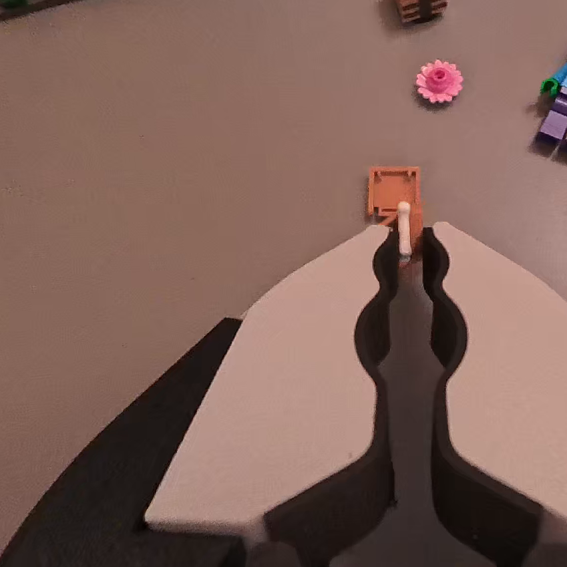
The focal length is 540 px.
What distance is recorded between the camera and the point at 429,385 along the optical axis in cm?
15.2

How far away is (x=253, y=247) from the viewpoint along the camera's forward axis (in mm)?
176

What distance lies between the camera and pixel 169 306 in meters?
0.179

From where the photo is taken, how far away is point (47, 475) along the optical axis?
177 mm

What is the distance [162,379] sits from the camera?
9.0 centimetres

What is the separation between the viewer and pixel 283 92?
18.6 centimetres

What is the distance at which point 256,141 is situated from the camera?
0.604 feet
